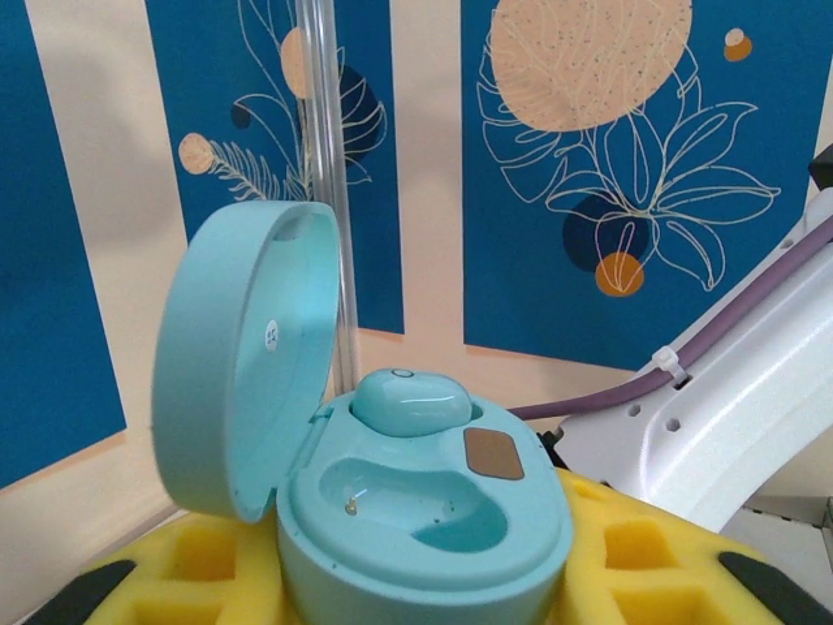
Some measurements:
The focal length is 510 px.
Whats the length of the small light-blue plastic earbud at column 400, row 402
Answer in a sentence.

The longest measurement of the small light-blue plastic earbud at column 400, row 402 is around 2.1 cm.

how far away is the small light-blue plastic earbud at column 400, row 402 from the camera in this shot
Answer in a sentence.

The distance between the camera and the small light-blue plastic earbud at column 400, row 402 comes out to 8.8 cm.

